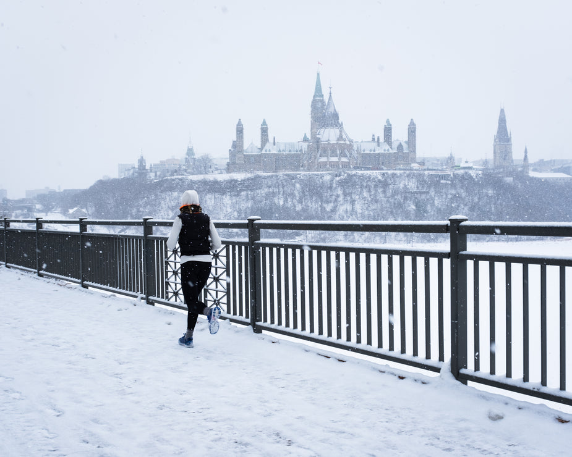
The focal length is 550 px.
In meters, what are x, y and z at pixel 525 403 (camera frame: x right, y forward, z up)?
(1.76, 4.04, -1.29)

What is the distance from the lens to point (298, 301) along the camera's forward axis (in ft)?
24.4

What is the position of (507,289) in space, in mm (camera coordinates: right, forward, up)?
(1635, 4059, -450)

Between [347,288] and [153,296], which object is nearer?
[347,288]

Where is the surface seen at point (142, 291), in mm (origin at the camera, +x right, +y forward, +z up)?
(-2281, 8734, -1008)

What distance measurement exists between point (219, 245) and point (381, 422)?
2.98m

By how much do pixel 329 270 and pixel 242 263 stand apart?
1534 mm

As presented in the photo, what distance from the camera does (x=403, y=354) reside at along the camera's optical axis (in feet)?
15.9

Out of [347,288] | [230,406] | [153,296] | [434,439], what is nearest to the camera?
[434,439]

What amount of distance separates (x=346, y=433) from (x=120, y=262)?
21.2 feet

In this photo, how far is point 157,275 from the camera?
8328mm

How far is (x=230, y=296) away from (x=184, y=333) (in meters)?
0.73

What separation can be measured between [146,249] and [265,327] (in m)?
2.98

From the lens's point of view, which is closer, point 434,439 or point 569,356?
point 434,439

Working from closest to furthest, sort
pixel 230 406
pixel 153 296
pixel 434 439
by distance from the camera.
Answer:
pixel 434 439 < pixel 230 406 < pixel 153 296

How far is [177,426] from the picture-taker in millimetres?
3768

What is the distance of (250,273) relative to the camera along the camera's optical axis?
6500 millimetres

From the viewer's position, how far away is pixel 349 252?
5.25 m

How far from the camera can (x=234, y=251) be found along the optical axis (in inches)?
266

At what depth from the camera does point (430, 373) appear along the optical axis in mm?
5551

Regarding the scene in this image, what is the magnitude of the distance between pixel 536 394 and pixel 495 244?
7713cm

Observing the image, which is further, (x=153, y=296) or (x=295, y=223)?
(x=153, y=296)

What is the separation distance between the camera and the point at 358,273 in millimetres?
5074
